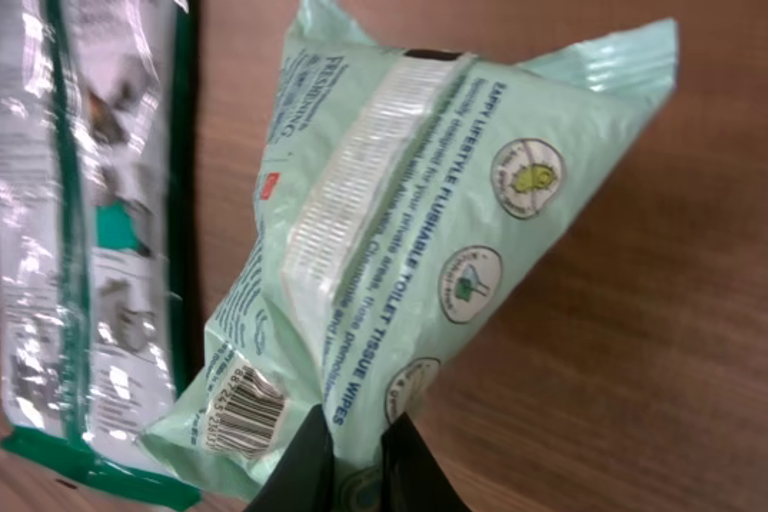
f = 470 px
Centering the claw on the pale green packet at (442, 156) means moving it 0.014 m to the right and 0.054 m up.
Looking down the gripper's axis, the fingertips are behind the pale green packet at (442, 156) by 0.007 m.
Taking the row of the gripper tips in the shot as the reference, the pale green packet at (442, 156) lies above it.
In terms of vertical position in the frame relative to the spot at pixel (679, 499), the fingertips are further up.
